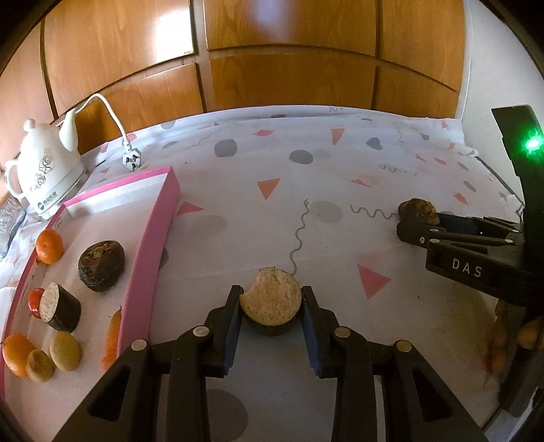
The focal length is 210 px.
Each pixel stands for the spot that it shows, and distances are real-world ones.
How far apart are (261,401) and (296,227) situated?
0.13 meters

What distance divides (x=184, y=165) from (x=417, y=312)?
28.9cm

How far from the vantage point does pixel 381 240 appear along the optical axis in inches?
6.18

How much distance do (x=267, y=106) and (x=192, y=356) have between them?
42.0 centimetres

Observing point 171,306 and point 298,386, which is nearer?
point 298,386

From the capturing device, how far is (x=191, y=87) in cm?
30.8

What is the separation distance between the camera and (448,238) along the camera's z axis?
10.0 cm

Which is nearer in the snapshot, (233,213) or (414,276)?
(414,276)

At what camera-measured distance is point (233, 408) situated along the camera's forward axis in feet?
0.26

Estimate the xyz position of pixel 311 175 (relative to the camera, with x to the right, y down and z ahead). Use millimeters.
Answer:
(46, -68, 225)

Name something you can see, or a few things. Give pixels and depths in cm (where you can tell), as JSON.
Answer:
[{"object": "carrot", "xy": [112, 337], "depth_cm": 8.8}, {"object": "plug", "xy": [131, 160], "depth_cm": 26.0}, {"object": "white kettle", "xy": [48, 170]}, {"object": "pink tray", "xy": [153, 245], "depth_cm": 13.0}, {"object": "dark fruit", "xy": [102, 260], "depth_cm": 11.4}]

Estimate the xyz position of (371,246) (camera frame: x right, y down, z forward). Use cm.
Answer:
(8.1, 0.9, 15.2)

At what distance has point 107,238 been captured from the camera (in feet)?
0.52

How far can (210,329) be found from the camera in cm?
7.6

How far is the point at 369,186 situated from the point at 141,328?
24.6 centimetres

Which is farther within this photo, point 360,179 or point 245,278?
point 360,179

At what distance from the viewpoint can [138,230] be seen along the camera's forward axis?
164 millimetres

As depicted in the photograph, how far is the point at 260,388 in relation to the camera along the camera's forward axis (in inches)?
3.41
